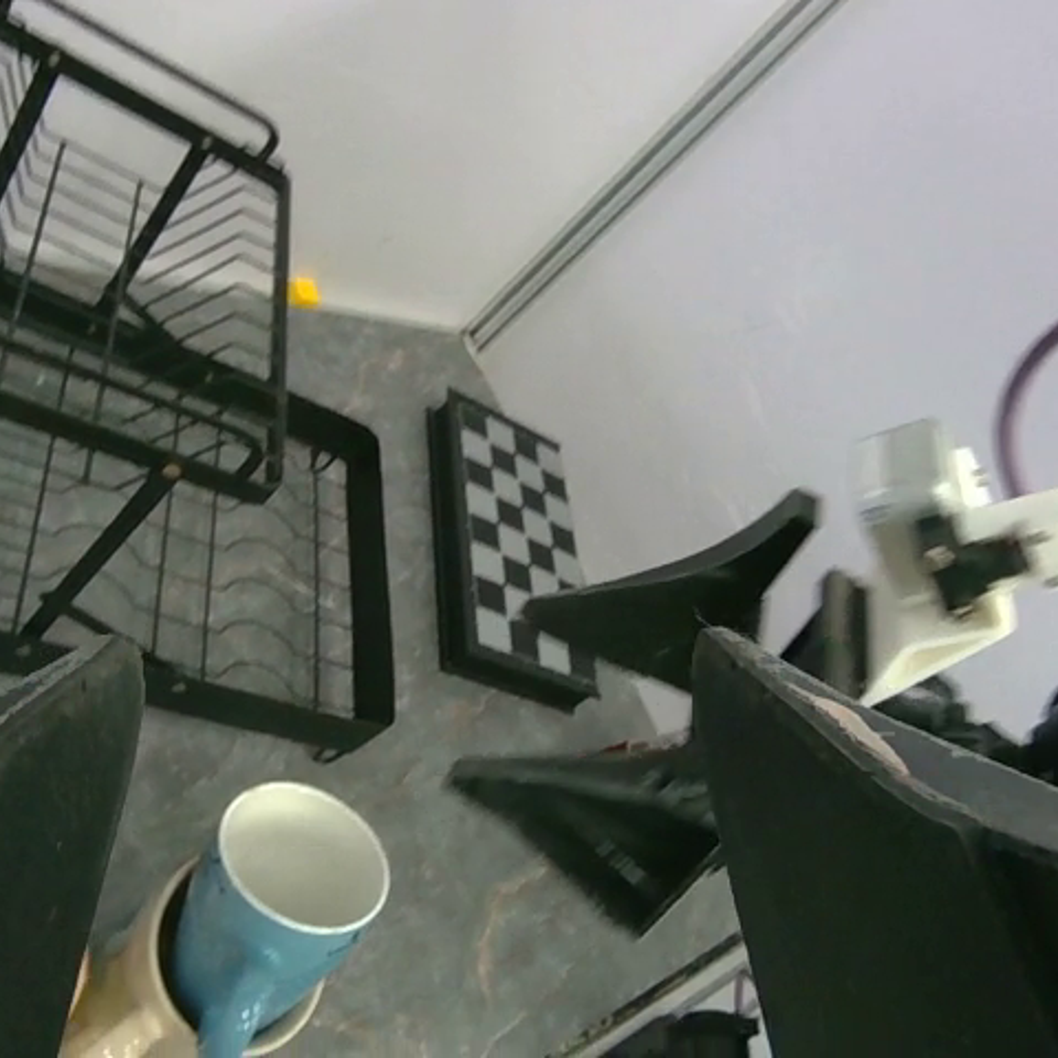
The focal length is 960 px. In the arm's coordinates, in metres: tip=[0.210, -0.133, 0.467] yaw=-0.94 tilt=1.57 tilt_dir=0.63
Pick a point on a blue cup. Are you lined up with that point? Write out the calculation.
Blue cup: at (289, 887)
Going straight down, the gripper lands: left of the picture
Gap right in the picture ≈ 0.141 m
Gap up in the picture ≈ 0.078 m
Picture right, in the arm's axes = (cos(yaw), sin(yaw)) = (cos(-0.94), sin(-0.94)) = (0.590, -0.808)
Picture up, in the arm's axes = (-sin(yaw), cos(yaw)) = (0.808, 0.590)
Move = gap right * picture right + gap up * picture up = 0.141 * (0.590, -0.808) + 0.078 * (0.808, 0.590) = (0.146, -0.068) m
New position = tip + move = (0.210, -0.133) + (0.146, -0.068) = (0.356, -0.201) m
Length of the move = sqrt(0.146^2 + (-0.068)^2) = 0.161 m
Lined up (within 0.02 m)? 0.161 >= 0.02, so no
